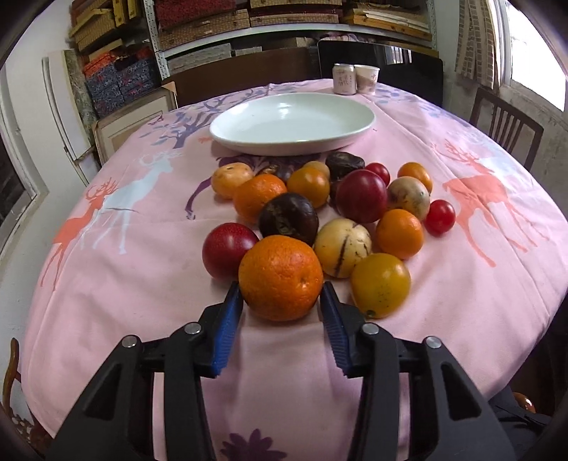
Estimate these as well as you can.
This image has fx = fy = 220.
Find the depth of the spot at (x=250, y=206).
168 mm
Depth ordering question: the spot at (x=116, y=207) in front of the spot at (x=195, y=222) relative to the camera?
No
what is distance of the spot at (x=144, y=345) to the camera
67 mm
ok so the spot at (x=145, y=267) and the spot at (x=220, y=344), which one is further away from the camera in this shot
The spot at (x=145, y=267)
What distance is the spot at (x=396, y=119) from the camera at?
338 mm
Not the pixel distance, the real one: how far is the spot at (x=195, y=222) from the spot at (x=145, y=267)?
66 mm
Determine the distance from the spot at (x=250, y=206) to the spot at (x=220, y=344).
115 mm
